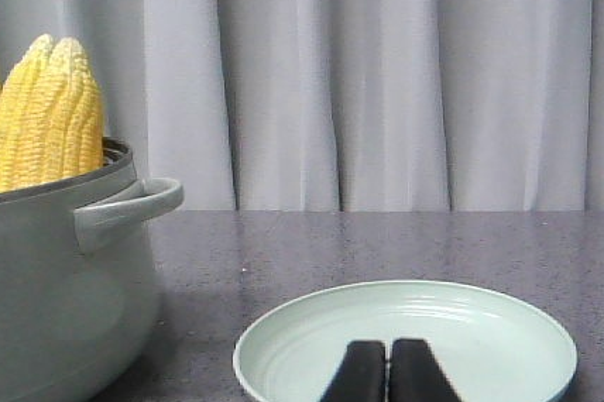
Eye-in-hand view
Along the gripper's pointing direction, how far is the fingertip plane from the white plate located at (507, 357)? 26.4 cm forward.
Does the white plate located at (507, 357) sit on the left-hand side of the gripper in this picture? Nope.
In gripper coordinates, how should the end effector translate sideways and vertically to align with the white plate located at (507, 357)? 7.5 cm right, 16.2 cm down.
